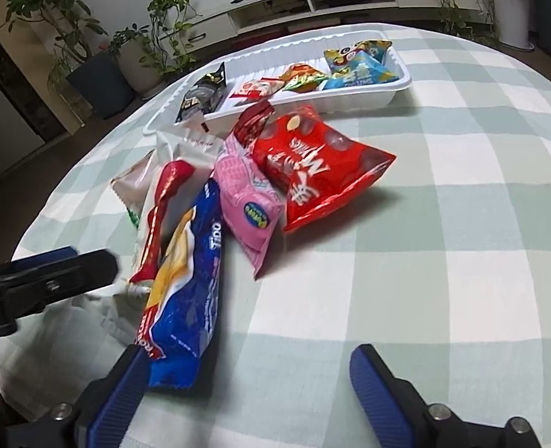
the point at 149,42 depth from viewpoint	1797 millimetres
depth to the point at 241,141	238 millimetres
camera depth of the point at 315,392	128 millimetres
